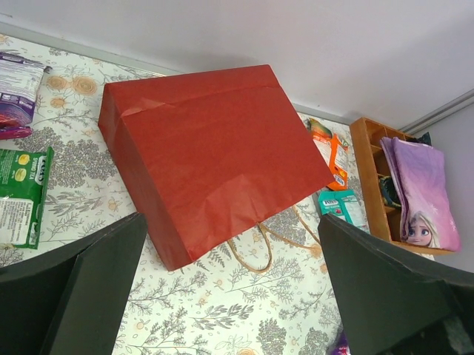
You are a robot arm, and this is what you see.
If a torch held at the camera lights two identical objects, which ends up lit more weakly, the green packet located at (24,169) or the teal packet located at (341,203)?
the teal packet

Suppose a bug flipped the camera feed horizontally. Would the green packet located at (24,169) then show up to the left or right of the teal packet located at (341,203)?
right

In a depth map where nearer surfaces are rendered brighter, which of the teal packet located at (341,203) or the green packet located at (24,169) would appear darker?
the teal packet

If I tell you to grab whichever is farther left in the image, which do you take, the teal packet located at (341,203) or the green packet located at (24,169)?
the green packet

